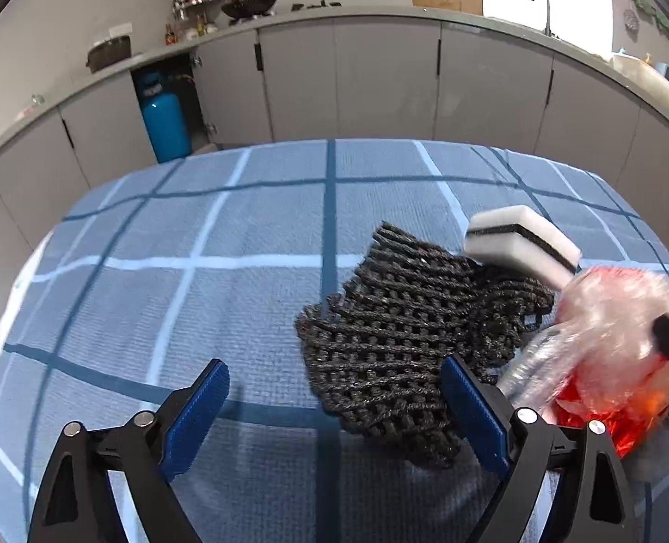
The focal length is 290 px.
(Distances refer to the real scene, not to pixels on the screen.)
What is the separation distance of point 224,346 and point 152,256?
0.388ft

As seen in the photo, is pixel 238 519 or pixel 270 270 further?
pixel 270 270

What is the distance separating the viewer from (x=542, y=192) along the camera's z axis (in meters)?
0.247

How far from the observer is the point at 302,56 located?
38.53 inches

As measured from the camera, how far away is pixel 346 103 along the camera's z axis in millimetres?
1081

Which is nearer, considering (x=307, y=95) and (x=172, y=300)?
(x=172, y=300)

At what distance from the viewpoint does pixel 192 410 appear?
0.075 m

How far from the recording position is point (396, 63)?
0.868 metres

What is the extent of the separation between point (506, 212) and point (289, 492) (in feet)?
0.547

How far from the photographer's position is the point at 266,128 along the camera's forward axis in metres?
1.335

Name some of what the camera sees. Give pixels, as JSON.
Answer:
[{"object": "black mesh mat", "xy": [408, 330]}]

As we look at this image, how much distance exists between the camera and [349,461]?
0.106 m

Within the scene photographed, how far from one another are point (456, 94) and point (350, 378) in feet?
3.698

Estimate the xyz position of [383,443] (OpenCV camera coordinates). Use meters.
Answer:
(0.021, 0.072, 0.104)

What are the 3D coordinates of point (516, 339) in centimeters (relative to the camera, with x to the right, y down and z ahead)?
(8.1, 2.9, 10.5)

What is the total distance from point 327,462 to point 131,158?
1.497m

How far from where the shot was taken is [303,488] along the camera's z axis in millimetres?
98

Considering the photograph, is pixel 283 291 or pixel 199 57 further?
pixel 199 57
